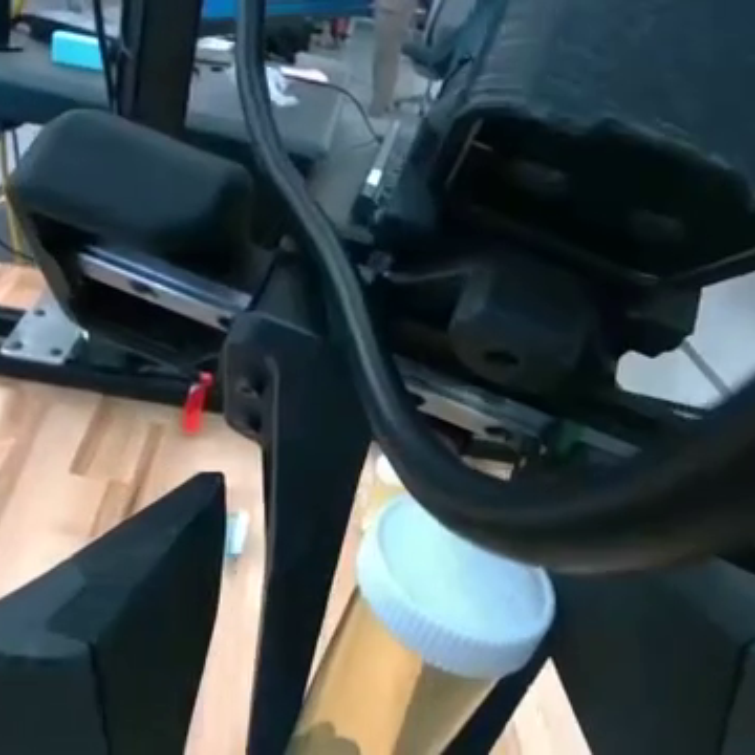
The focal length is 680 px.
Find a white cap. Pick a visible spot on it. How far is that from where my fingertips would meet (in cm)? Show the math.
Where the fingertips would meet: pixel (373, 502), depth ≈ 11.0 cm
White cap: pixel (460, 600), depth ≈ 8.6 cm
Ahead = object depth - fingertip depth = 8.6 - 11.0 = -2.4 cm
Right of the fingertips ≈ 0.9 cm
Down from the fingertips ≈ 0.9 cm
Distance = sqrt(ahead^2 + right^2 + down^2) = sqrt((-2.4)^2 + 0.9^2 + 0.9^2) = 2.7 cm
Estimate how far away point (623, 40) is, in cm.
7.6
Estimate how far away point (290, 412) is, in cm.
11.3
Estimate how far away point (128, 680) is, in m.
0.07
